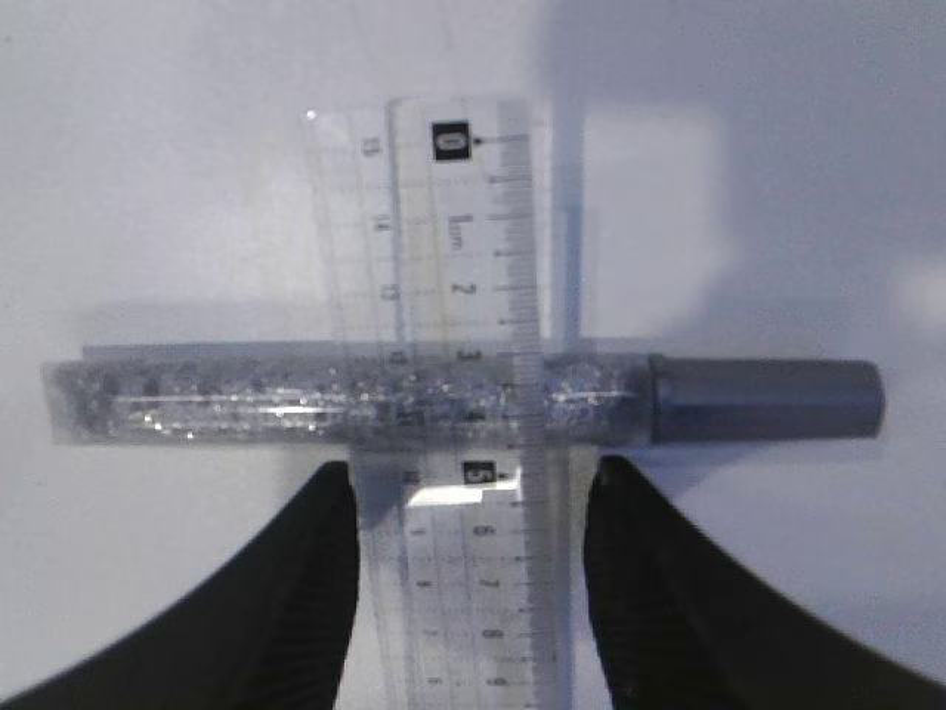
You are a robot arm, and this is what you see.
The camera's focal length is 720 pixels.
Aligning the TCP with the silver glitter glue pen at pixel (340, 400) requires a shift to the left.
